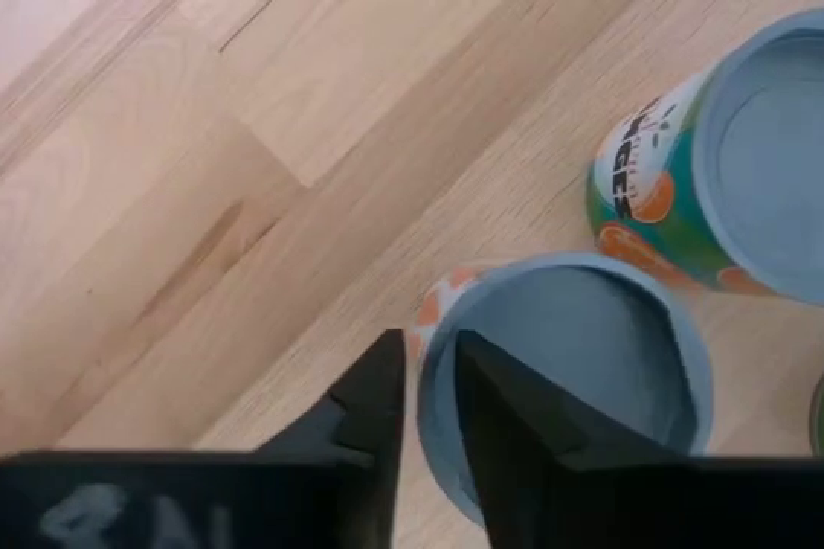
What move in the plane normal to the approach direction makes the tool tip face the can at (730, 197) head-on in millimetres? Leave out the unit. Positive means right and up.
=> [+71, +32]
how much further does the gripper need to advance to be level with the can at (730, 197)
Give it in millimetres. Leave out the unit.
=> 19
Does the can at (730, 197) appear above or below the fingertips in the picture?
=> above
